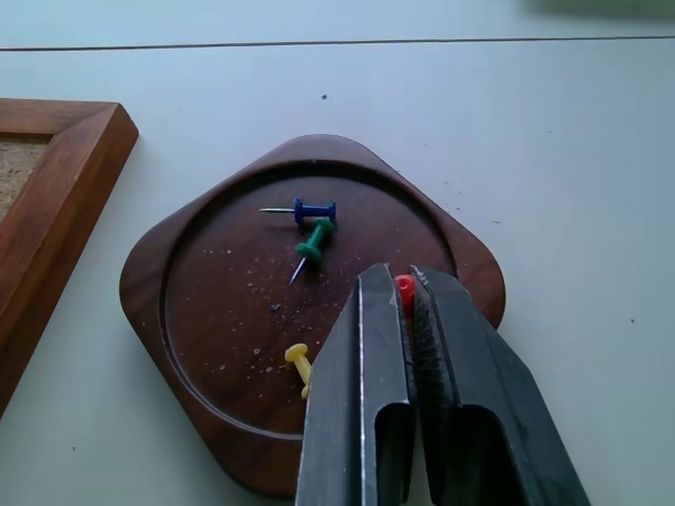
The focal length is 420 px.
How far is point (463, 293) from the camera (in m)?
0.08
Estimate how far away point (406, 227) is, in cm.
13.3
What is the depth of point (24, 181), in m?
0.15
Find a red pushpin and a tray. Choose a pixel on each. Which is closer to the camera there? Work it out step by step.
Red pushpin: pixel (406, 281), depth: about 9.5 cm
Tray: pixel (205, 274), depth: about 12.8 cm
Comparison: 9.5 < 12.8
Closer to the camera: red pushpin
